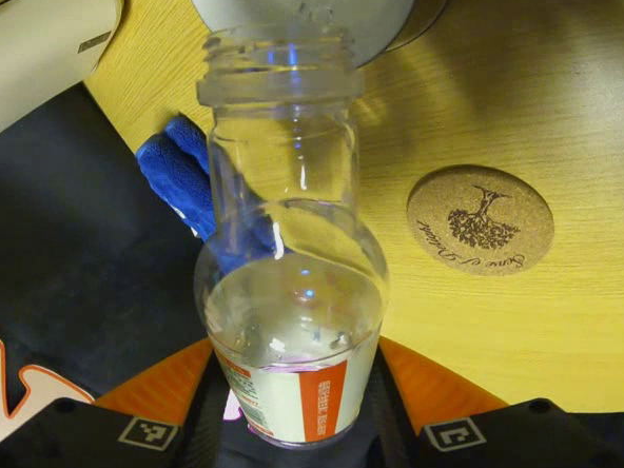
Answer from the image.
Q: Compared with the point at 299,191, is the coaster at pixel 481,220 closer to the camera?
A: no
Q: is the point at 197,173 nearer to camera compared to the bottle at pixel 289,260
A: no
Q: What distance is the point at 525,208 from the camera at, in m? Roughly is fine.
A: 0.15 metres
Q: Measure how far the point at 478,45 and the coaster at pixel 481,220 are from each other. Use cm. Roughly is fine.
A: 11 centimetres
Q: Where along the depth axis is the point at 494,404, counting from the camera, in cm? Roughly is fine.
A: 8 centimetres
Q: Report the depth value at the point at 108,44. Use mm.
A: 238 millimetres
